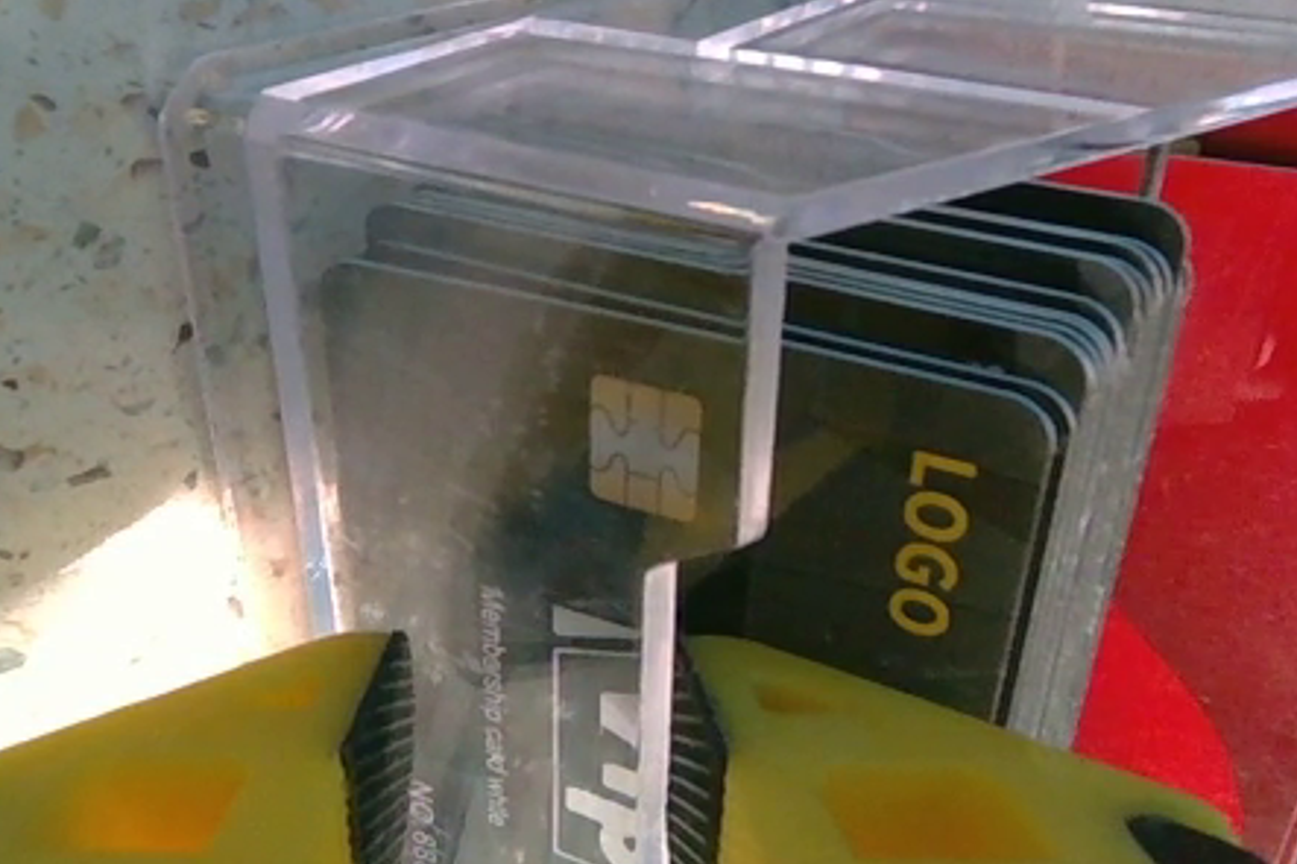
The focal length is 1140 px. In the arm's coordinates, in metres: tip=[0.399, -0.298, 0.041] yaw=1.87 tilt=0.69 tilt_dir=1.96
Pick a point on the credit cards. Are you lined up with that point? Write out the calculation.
Credit cards: at (900, 478)
Where the gripper would land if lowered straight down: (533, 689)
Gap right in the picture ≈ 0.012 m
Gap up in the picture ≈ 0.028 m
Picture right, in the arm's axes = (cos(yaw), sin(yaw)) = (cos(1.87), sin(1.87)) = (-0.295, 0.956)
Picture up, in the arm's axes = (-sin(yaw), cos(yaw)) = (-0.956, -0.295)
Move = gap right × picture right + gap up × picture up = 0.012 × (-0.295, 0.956) + 0.028 × (-0.956, -0.295) = (-0.030, 0.003) m
Target = tip + move = (0.399, -0.298) + (-0.030, 0.003) = (0.369, -0.295) m
Distance to move = √((-0.030)² + 0.003²) = 0.030 m
Lined up (within 0.02 m)? 0.030 ≥ 0.02, so no
